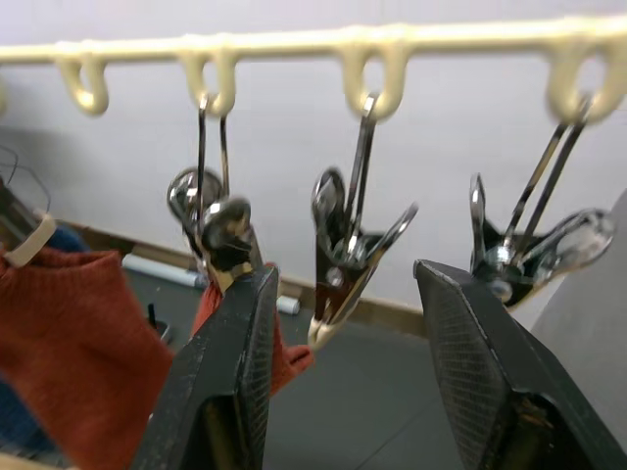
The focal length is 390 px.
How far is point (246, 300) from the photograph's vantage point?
0.077 meters

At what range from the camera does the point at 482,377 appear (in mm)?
67

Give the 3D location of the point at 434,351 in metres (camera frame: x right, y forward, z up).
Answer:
(0.029, 0.091, -0.028)

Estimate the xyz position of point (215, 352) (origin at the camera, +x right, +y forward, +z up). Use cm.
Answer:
(-1.7, 6.6, -2.1)

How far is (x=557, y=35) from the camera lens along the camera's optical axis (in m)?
0.128

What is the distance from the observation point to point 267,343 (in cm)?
8.2

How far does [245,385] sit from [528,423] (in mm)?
46

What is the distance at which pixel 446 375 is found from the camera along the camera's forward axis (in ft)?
0.269

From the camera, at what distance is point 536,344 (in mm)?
67

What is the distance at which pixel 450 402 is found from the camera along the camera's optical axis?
79 mm

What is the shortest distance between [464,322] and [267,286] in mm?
43

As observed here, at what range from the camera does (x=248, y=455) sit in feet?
0.214

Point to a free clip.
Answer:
(345,264)

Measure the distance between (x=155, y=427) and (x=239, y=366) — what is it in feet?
0.049
